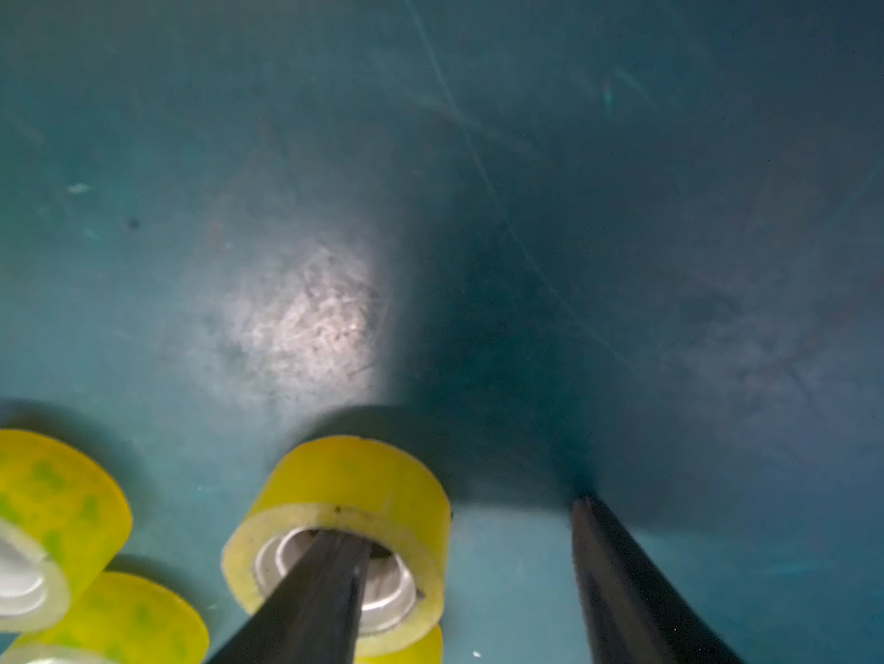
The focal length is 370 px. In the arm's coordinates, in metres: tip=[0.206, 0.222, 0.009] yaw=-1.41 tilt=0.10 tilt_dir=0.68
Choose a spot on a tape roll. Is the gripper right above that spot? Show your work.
Tape roll: at (26, 511)
Spot straight below the gripper: (458, 538)
Offset right in the picture ≈ -0.096 m
Offset up in the picture ≈ 0.015 m
Picture right, in the arm's axes = (cos(yaw), sin(yaw)) = (cos(-1.41), sin(-1.41)) = (0.160, -0.987)
Picture up, in the arm's axes = (-sin(yaw), cos(yaw)) = (0.987, 0.160)
Move = offset right × picture right + offset up × picture up = -0.096 × (0.160, -0.987) + 0.015 × (0.987, 0.160) = (-0.001, 0.097) m
New position = tip + move = (0.206, 0.222) + (-0.001, 0.097) = (0.205, 0.319) m
Distance to move = √((-0.001)² + 0.097²) = 0.097 m
Lined up (within 0.02 m)? 0.097 ≥ 0.02, so no
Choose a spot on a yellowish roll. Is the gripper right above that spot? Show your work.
Yellowish roll: at (130, 624)
Spot straight below the gripper: (458, 538)
Offset right in the picture ≈ -0.089 m
Offset up in the picture ≈ -0.027 m
Picture right, in the arm's axes = (cos(yaw), sin(yaw)) = (cos(-1.41), sin(-1.41)) = (0.160, -0.987)
Picture up, in the arm's axes = (-sin(yaw), cos(yaw)) = (0.987, 0.160)
Move = offset right × picture right + offset up × picture up = -0.089 × (0.160, -0.987) + (-0.027) × (0.987, 0.160) = (-0.041, 0.084) m
New position = tip + move = (0.206, 0.222) + (-0.041, 0.084) = (0.165, 0.306) m
Distance to move = √((-0.041)² + 0.084²) = 0.093 m
Lined up (within 0.02 m)? 0.093 ≥ 0.02, so no
